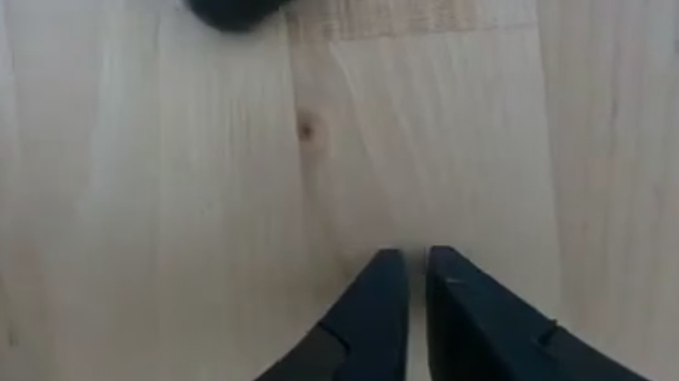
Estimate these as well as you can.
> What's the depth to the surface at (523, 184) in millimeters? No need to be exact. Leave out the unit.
111
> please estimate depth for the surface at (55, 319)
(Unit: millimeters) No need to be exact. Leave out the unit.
104
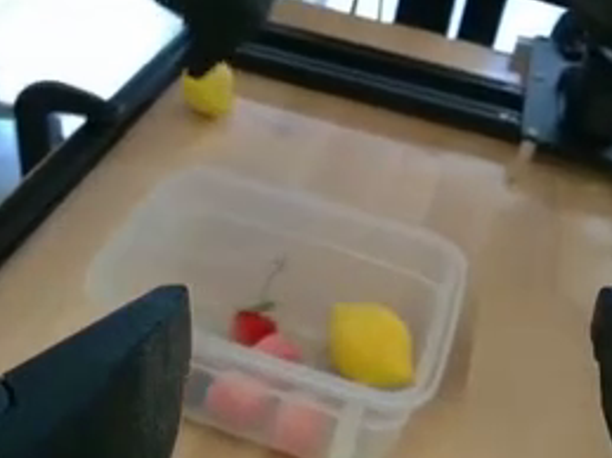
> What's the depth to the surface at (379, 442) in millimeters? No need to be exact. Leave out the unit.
370
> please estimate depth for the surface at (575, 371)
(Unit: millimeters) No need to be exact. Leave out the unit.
469
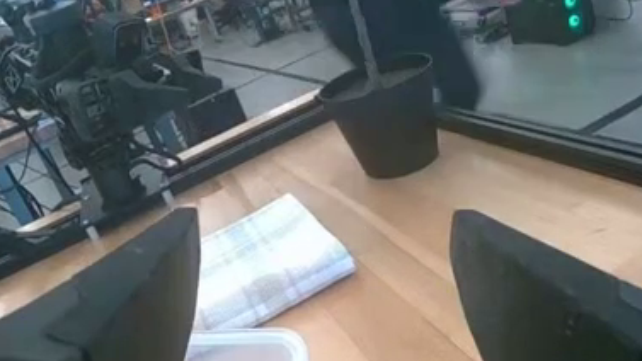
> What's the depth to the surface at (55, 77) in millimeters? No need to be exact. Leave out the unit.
573
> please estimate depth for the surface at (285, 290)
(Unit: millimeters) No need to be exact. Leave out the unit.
430
